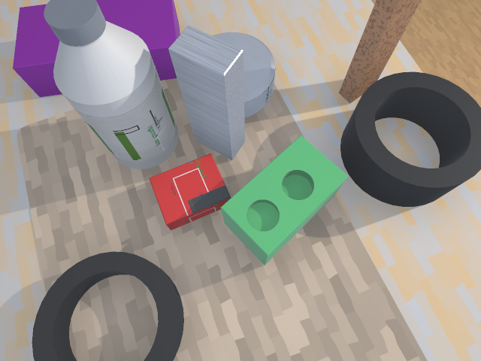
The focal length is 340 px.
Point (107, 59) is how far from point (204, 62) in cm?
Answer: 6.0
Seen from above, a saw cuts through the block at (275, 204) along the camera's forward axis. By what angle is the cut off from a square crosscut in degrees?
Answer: 44
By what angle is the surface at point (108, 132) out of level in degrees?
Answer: 90
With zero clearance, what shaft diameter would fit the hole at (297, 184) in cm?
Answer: 2.5
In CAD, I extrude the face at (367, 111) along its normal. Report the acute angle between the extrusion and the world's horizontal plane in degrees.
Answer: 90
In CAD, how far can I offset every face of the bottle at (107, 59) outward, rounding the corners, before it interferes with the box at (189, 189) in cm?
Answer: 1.9
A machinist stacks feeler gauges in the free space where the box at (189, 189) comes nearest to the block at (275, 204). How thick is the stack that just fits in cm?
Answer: 0.8
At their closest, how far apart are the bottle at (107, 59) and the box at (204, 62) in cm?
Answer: 1.7
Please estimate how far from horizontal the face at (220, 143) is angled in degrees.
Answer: 90
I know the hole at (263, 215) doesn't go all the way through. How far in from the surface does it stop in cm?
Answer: 0.7
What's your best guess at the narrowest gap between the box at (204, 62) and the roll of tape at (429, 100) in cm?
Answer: 9.1
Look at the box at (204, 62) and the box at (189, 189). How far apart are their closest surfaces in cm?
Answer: 1.1
